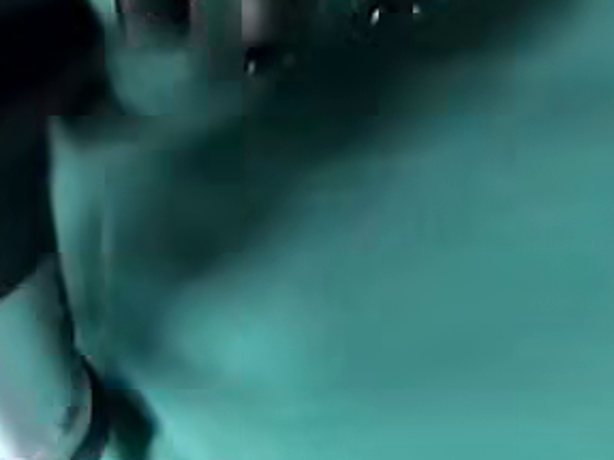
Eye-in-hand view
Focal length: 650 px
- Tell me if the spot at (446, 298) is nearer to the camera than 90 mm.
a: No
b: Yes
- a
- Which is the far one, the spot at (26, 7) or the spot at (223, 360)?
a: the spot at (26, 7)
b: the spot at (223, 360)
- b
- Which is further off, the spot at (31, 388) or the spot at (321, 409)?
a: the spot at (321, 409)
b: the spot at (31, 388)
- b
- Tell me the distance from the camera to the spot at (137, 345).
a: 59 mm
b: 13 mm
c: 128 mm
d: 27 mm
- c
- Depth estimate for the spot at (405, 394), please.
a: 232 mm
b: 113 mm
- b
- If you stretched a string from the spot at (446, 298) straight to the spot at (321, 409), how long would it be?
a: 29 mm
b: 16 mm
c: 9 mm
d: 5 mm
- a
